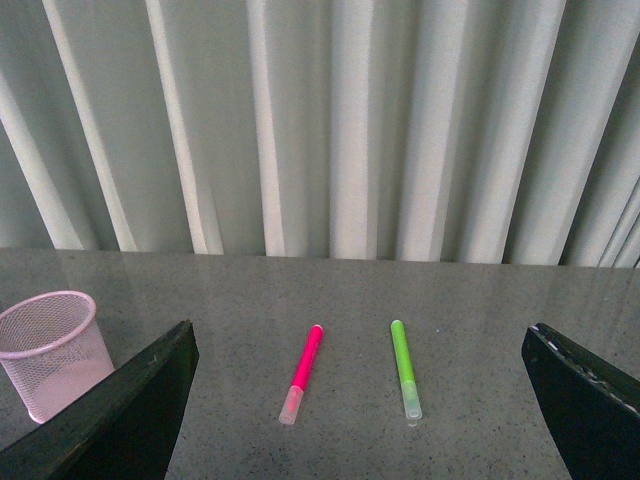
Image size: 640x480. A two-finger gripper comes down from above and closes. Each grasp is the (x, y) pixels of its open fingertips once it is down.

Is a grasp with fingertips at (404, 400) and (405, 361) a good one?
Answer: No

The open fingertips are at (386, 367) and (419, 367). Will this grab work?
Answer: Yes

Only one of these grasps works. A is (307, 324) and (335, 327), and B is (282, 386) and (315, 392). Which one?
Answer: B

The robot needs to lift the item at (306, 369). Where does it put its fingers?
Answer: [[290, 366], [321, 372]]

